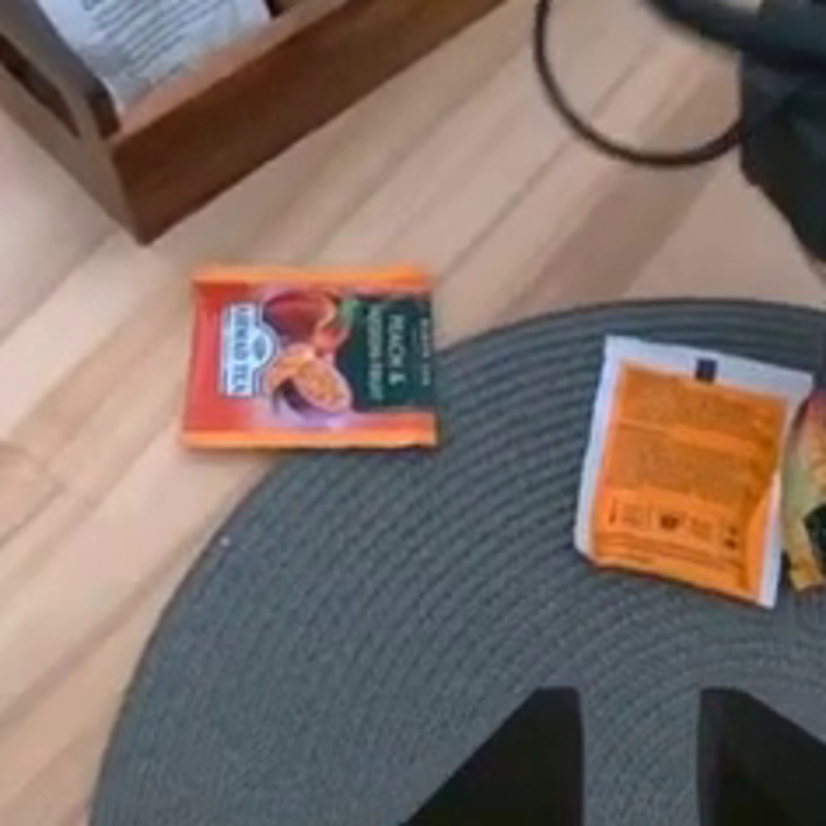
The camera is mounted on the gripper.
- Distance of the wooden box at [155, 155] from the lens? Reply in plain English.
- Looks like 0.340 m.
- How wide is the packet at [309, 341], for grasping purposes? Reply in plain English.
- I'd say 0.075 m.
- Estimate how far from the lens the packet at [309, 341] is. Reply in plain English.
- Somewhere near 0.357 m.
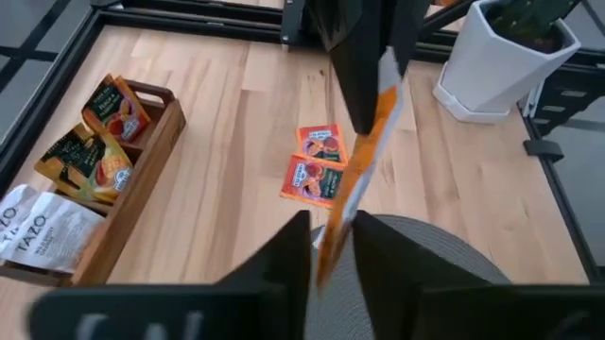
- Distance of the orange tea packet at [319, 138] from the lens? Reply in plain English.
- Looks like 0.444 m.
- How wide is the orange tea packet at [319, 138], for grasping purposes? Reply in plain English.
- I'd say 0.064 m.
